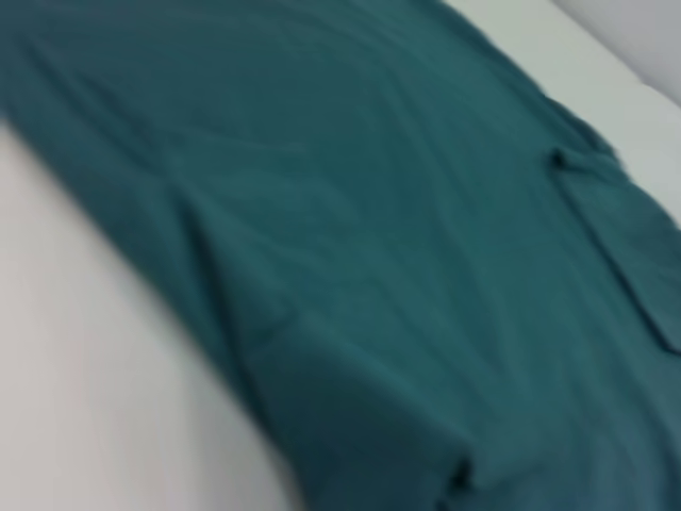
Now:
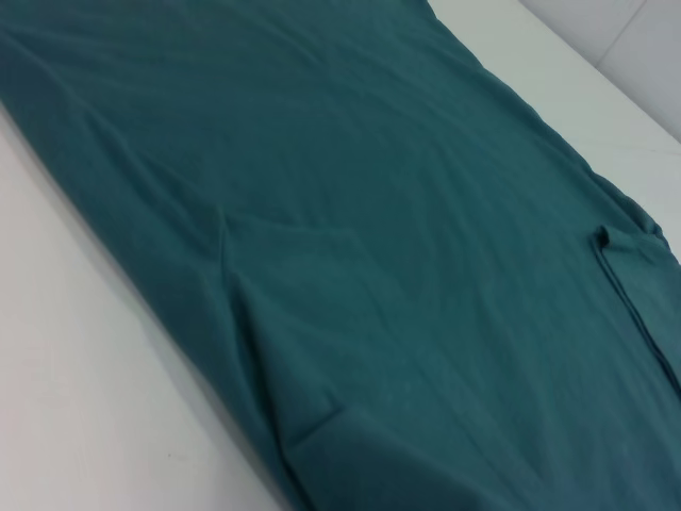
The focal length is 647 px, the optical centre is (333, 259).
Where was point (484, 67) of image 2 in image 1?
out of view
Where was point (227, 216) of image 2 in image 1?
[170, 133]
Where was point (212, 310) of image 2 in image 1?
[157, 222]
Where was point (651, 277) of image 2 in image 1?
[607, 196]
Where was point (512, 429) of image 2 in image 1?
[472, 335]
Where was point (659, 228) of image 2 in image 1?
[612, 148]
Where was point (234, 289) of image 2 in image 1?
[180, 201]
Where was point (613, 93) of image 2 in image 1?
[567, 25]
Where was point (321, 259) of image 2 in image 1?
[273, 176]
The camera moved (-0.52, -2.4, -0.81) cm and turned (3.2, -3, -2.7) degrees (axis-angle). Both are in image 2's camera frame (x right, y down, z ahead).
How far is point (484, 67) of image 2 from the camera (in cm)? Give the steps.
Match in image 1: out of view, so can't triangulate
Estimated depth ≈ 71.5 cm
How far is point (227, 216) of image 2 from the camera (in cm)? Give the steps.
Match in image 1: (170, 133)
Lens distortion: small
With the camera's turn undone = (170, 133) rotated by (-3.2, 3, 2.7) degrees = (212, 165)
Disparity in y = 165 - 216 = -51 px
Pixels from centre = 165 - 259 = -94 px
Depth = (focal length * move down - pixels from centre * move ahead) / disparity = (647 * (-2.4) - (-94) * (-0.81)) / (-51) = (-1552.8 - 76.14) / (-51) = -1628.94 / (-51) = 31.9 cm
